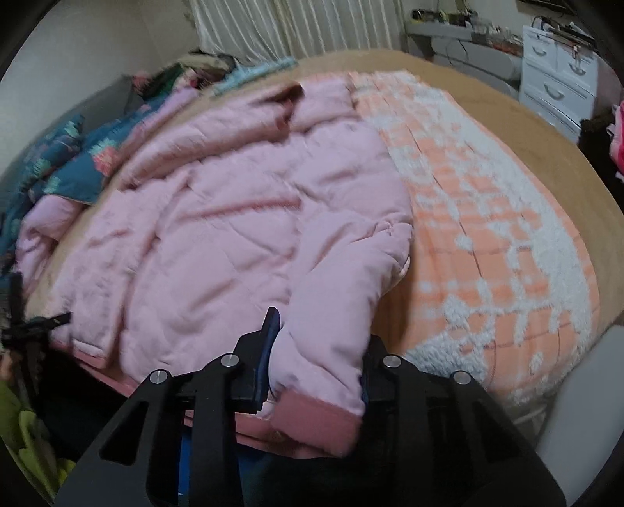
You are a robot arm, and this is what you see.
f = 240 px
> The ribbed cuff at (x=312, y=421) — depth?
[A] 13 cm
[B] 7 cm
B
> Hey, which is nearer the camera, point (x=291, y=129) or point (x=436, y=272)?
[A] point (x=291, y=129)
[B] point (x=436, y=272)
B
> depth from camera for point (x=313, y=387)
[A] 7 cm
[B] 14 cm
[C] 4 cm
A
> Let me know whether point (x=218, y=343) is farther from the camera than 9.3 cm.
[A] No
[B] Yes
B
> What is the Euclidean distance between the ribbed cuff at (x=312, y=421) and point (x=291, y=129)?
[A] 49 cm
[B] 35 cm
[C] 17 cm
[D] 25 cm
B
> What's the camera depth reading for point (x=417, y=269)?
[A] 35 cm
[B] 72 cm
[C] 150 cm
[D] 17 cm
D
> Now find how far point (x=218, y=343) is from point (x=275, y=452).
[A] 11 cm
[B] 8 cm
[C] 16 cm
B
